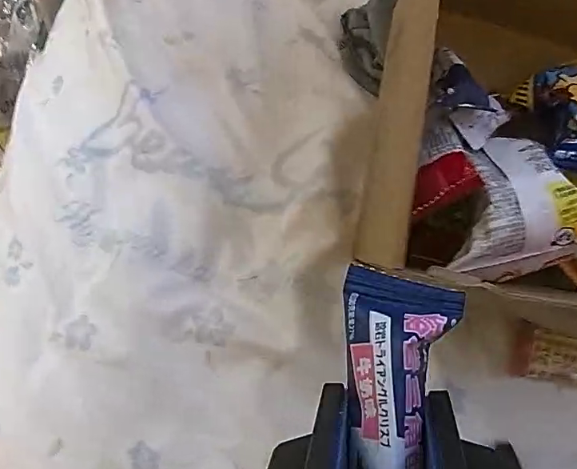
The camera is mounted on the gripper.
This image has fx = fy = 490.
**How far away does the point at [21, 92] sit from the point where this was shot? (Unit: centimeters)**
That's 33.8 centimeters.

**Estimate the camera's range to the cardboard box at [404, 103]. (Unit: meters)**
Close to 0.211 meters.

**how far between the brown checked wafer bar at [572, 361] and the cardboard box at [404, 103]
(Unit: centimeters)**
Around 18.9 centimeters.

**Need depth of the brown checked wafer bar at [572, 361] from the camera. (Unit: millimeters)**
Depth: 259 millimeters.

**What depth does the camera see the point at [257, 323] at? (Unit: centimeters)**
I'd estimate 25.3 centimeters.

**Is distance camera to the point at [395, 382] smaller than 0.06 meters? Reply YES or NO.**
NO.

